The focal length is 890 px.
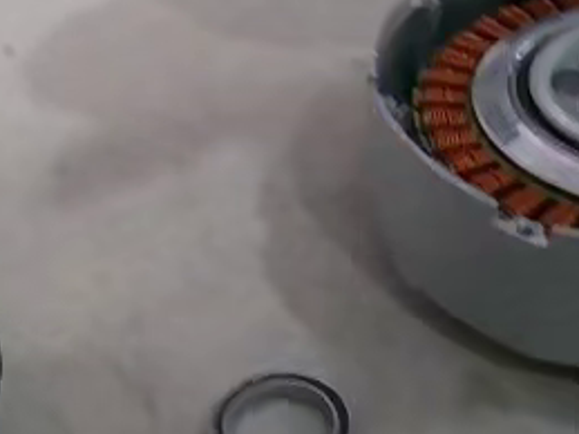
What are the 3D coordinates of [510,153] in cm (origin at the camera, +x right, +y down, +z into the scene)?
(3.3, -0.9, 13.5)

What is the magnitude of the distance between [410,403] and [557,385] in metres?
0.021

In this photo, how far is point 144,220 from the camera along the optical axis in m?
0.158

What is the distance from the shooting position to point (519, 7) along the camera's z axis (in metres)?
0.171

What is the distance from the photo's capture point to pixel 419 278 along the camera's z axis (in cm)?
14.0

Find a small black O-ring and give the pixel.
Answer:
(282, 430)

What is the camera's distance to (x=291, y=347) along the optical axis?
13.4cm

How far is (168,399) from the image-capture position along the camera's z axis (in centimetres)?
12.7

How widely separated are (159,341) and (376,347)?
0.110 ft

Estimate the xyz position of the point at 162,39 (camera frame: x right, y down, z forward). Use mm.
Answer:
(-30, -41, 207)

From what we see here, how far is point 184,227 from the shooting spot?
0.156 m

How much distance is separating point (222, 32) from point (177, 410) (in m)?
0.109

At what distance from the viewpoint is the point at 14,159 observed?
0.173m

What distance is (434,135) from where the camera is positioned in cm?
14.2

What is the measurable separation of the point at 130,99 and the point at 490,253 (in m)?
0.093
